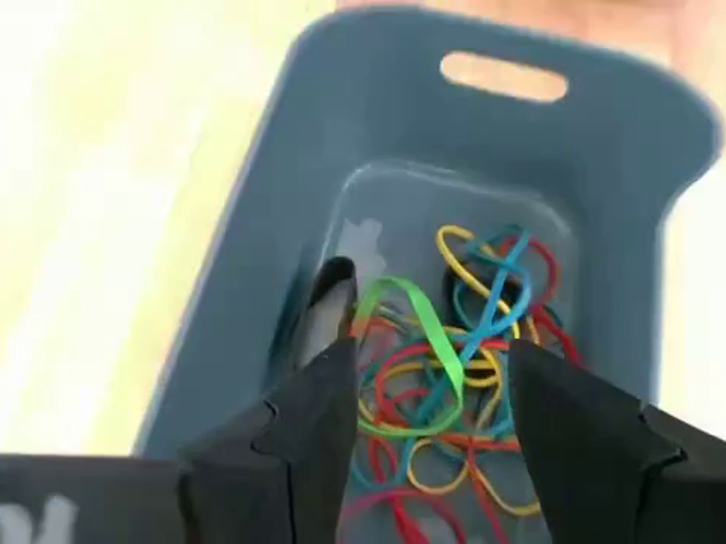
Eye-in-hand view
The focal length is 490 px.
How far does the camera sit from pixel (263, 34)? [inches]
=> 10 in.
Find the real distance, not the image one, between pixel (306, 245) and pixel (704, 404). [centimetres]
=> 18 cm.
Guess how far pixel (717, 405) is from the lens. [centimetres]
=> 20 cm.
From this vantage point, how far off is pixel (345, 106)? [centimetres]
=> 19 cm.
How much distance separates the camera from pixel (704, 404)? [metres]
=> 0.20 m.
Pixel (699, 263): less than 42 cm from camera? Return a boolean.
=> True
